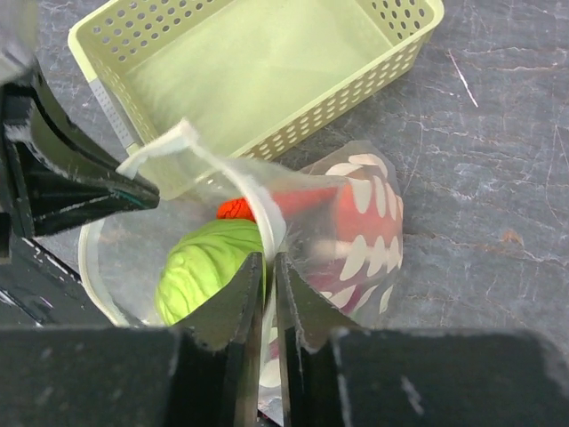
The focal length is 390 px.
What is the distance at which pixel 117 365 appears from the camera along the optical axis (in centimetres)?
3.2

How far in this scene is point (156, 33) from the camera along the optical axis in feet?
1.381

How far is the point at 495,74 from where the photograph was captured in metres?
0.394

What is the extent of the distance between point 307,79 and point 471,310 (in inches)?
11.10

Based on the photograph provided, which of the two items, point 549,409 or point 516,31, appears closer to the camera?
point 549,409

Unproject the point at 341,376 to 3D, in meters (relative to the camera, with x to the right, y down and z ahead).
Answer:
(0.005, 0.013, 0.032)

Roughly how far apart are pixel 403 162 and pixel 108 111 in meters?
0.286

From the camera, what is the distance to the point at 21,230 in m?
0.212

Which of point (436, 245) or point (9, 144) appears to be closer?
point (9, 144)

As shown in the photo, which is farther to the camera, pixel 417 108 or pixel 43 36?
pixel 43 36

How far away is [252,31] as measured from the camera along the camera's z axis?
1.420ft

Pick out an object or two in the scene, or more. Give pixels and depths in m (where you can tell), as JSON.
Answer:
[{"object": "pale green basket", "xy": [396, 62], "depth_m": 0.353}, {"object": "zip-top bag", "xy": [360, 231]}]

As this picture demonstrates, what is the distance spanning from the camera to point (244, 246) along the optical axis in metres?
0.251

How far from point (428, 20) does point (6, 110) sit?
0.326 m

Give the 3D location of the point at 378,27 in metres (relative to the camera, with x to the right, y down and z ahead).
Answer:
(0.100, -0.200, 0.414)

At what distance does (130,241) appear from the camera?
0.408m

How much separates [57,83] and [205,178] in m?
0.277

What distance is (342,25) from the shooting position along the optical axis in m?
0.420
